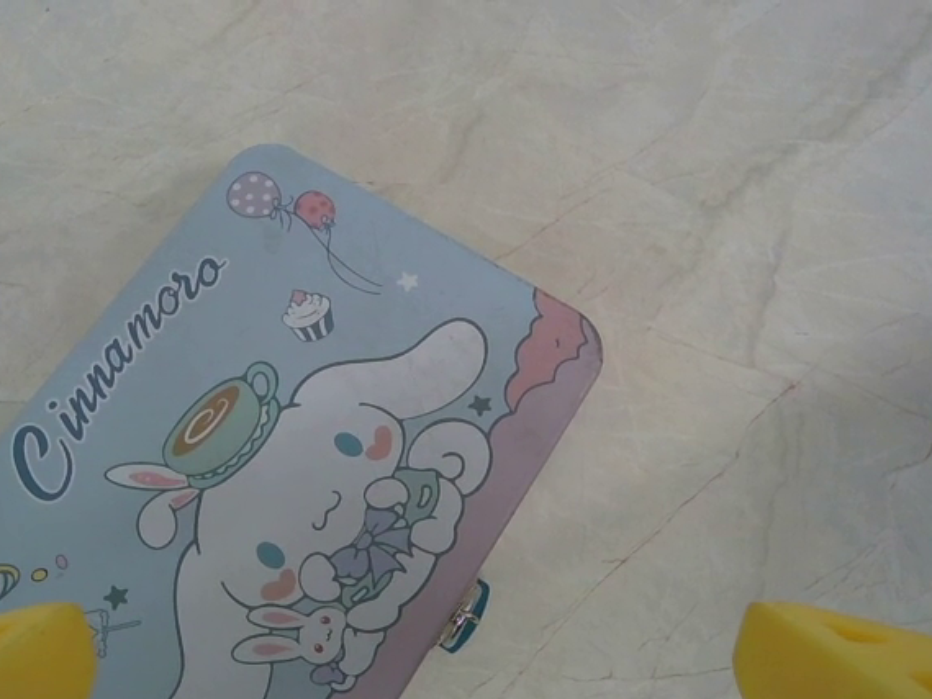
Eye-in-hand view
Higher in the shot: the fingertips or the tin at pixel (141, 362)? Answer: the tin at pixel (141, 362)
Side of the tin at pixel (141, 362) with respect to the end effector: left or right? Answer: left
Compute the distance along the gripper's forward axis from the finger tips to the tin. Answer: roughly 9.9 centimetres
